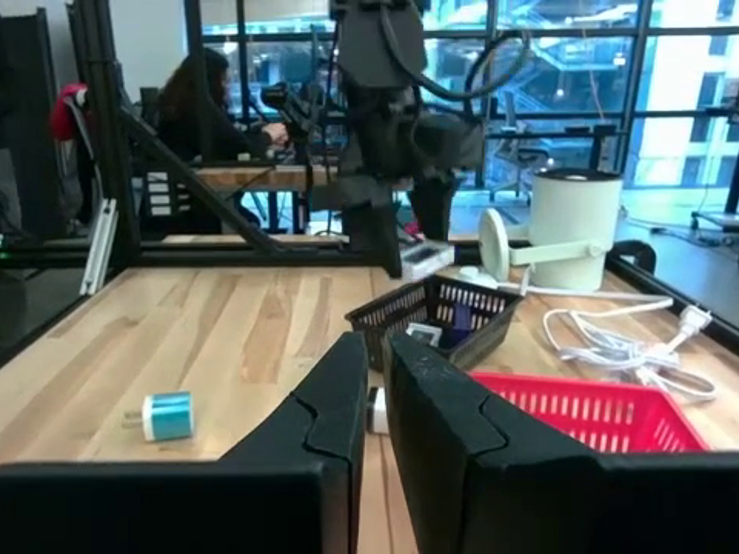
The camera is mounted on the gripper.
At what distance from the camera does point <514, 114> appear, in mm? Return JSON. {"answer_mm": 4541}
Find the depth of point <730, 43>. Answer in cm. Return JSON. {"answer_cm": 439.1}
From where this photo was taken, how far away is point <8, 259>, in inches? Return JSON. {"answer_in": 29.3}
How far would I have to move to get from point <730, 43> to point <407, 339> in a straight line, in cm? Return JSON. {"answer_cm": 562.5}
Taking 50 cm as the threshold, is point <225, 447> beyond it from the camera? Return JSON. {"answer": false}
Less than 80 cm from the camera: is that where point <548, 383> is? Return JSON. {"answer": true}
